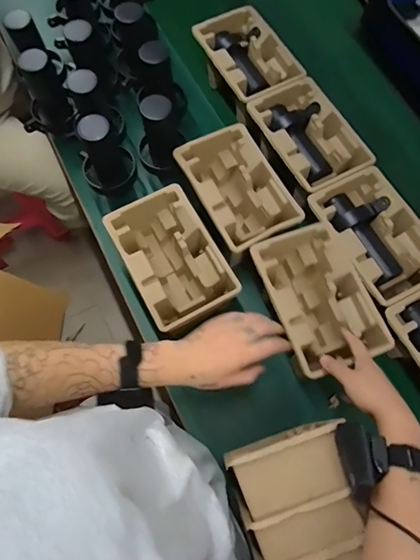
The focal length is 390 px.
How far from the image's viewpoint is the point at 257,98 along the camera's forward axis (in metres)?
0.742

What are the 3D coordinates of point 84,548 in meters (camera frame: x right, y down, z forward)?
(-0.068, 0.146, 0.210)

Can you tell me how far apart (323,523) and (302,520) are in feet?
0.072

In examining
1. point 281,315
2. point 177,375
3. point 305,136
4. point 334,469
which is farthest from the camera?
point 305,136

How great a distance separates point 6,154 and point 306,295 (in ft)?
3.034

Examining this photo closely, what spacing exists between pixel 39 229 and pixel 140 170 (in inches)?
40.19

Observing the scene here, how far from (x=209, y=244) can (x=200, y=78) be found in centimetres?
78.8

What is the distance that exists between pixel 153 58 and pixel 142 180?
22.8 centimetres

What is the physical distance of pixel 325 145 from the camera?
29.41 inches

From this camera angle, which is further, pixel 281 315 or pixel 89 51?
pixel 89 51

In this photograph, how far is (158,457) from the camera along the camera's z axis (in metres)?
0.362

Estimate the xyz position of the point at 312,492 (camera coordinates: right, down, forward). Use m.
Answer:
(0.109, 0.224, 0.410)

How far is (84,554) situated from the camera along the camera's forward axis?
0.681 feet

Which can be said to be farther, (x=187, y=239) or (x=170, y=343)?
(x=187, y=239)

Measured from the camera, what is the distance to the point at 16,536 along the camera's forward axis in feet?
0.618

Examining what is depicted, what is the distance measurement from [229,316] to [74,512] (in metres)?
0.327

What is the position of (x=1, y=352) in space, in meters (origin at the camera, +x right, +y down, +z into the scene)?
(-0.212, 0.074, 0.394)

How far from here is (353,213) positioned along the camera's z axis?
65.6 centimetres

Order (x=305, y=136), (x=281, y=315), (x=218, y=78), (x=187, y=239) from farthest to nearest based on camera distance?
(x=218, y=78), (x=305, y=136), (x=187, y=239), (x=281, y=315)

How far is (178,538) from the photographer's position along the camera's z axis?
309mm

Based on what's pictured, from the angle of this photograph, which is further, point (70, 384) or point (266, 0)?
point (266, 0)

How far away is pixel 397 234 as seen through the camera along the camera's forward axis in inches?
26.55

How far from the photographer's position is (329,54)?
3.264 feet
